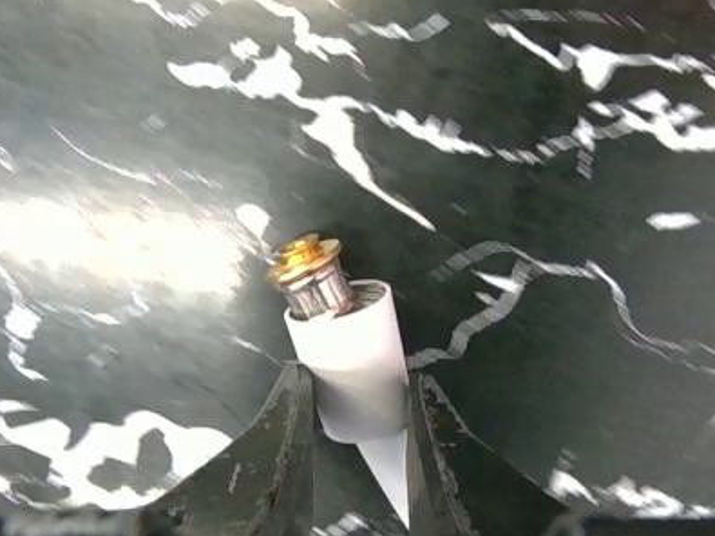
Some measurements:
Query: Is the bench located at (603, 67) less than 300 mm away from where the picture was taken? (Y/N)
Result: Y.
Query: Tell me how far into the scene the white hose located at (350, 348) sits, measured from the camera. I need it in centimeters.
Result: 13.9 cm or so.
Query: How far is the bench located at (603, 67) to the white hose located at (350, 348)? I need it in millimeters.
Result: I'd say 84 mm.
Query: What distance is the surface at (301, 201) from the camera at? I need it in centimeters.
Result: Approximately 15.9 cm.
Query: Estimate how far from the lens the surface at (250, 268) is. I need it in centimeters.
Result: Approximately 16.1 cm.
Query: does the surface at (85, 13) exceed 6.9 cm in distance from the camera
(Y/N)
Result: Y.
